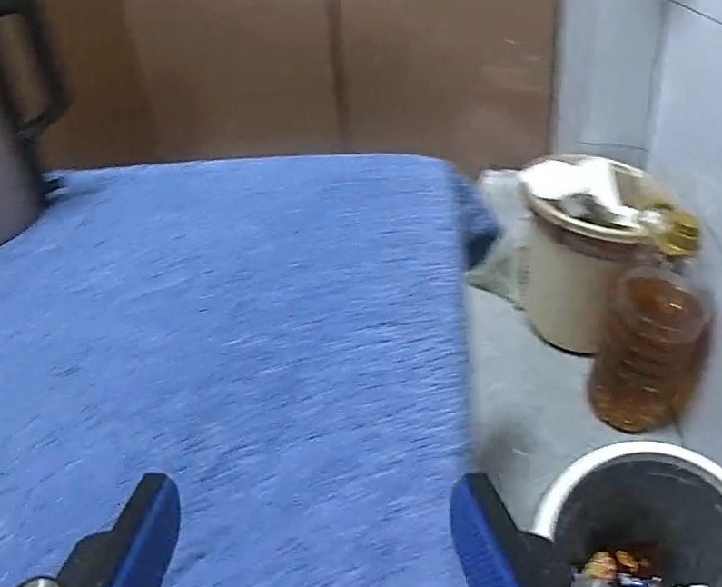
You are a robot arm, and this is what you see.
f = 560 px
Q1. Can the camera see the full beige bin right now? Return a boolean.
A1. true

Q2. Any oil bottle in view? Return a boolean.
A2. true

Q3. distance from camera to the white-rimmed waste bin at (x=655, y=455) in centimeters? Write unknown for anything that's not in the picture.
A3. Around 48.2 cm.

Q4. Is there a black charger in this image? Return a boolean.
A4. false

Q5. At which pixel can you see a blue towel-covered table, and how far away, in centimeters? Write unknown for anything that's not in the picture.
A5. (x=187, y=360), 32.3 cm

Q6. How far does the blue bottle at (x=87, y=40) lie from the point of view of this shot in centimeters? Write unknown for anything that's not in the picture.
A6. unknown

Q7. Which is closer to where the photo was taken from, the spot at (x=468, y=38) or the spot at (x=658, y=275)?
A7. Should be the spot at (x=658, y=275).

